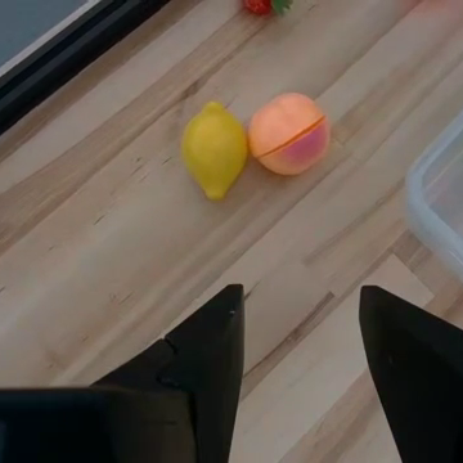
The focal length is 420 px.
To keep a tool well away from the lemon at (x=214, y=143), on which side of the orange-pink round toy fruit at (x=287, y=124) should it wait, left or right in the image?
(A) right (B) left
(A)
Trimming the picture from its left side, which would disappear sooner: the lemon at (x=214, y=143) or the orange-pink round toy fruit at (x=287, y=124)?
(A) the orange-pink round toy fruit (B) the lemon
(B)
